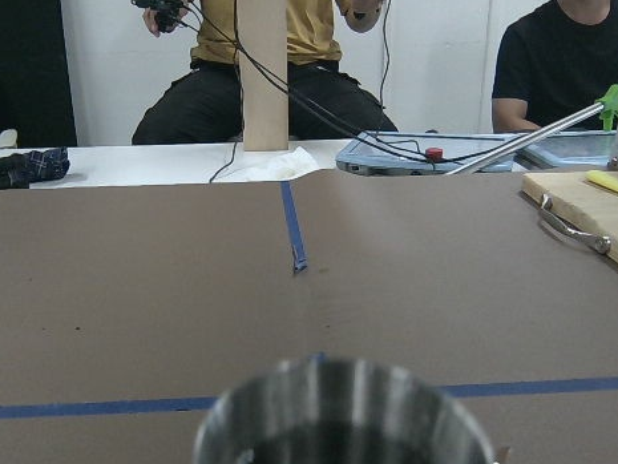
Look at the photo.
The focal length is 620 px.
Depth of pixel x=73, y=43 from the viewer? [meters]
2.327 meters
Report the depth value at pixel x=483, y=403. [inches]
12.1 inches
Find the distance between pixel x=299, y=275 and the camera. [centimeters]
45.0 centimeters
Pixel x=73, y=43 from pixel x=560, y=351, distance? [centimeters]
236.8 centimeters
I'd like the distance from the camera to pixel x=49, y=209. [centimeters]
59.8 centimeters
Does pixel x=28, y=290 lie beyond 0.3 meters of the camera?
Yes
